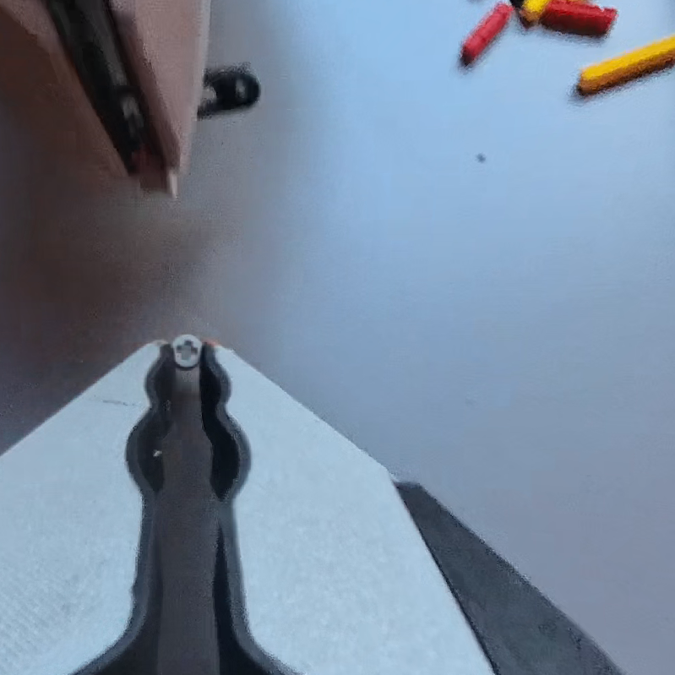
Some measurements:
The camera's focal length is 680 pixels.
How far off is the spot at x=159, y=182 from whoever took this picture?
about 17.2cm

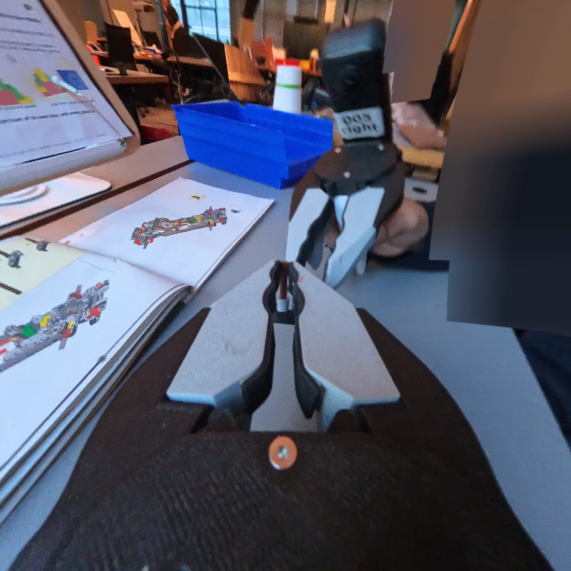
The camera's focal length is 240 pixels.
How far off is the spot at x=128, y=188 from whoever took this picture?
about 42.4cm

